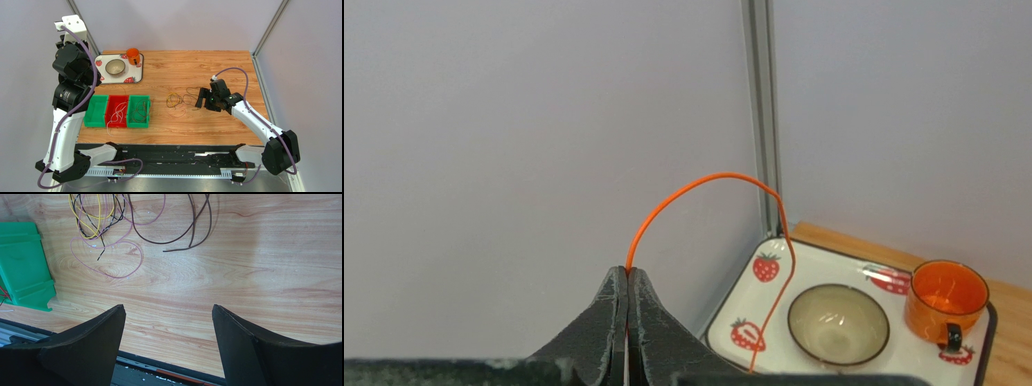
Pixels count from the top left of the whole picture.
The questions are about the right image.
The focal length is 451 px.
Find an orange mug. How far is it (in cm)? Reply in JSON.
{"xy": [949, 295], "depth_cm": 62.0}
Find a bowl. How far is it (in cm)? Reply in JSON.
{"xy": [838, 323], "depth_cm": 65.4}
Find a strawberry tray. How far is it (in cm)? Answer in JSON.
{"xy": [743, 335], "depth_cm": 71.2}
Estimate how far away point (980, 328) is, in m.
0.62
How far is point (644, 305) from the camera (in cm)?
10.8
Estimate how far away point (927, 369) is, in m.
0.60
